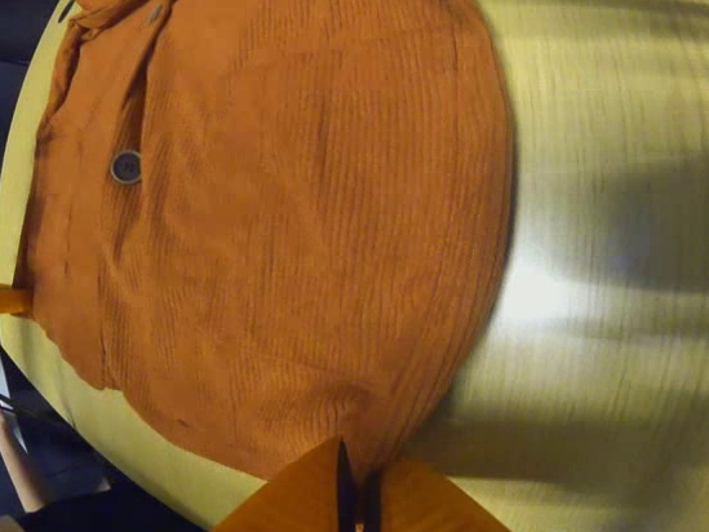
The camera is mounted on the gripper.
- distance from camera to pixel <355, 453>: 13.3 cm.
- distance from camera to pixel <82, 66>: 30.4 cm.
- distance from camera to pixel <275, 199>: 16.4 cm.
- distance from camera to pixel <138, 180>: 21.2 cm.
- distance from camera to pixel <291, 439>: 15.5 cm.
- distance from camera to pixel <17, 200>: 41.7 cm.
